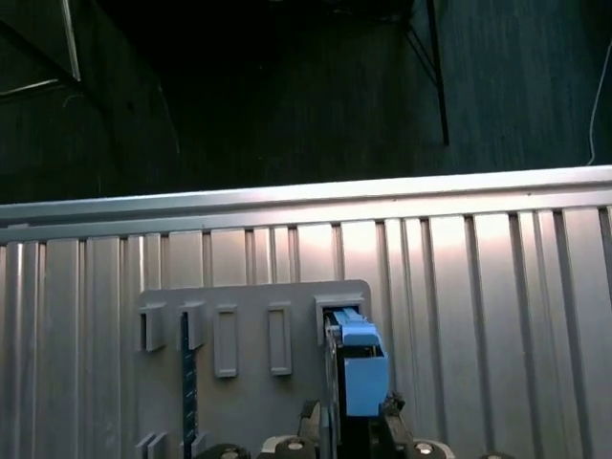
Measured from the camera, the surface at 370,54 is 114 centimeters away.
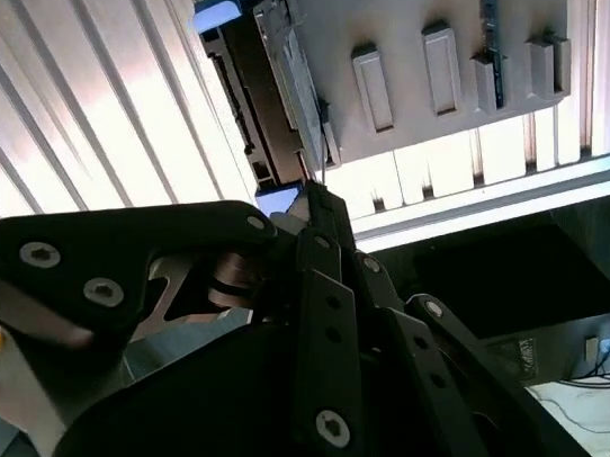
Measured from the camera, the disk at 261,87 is 17 centimeters away.
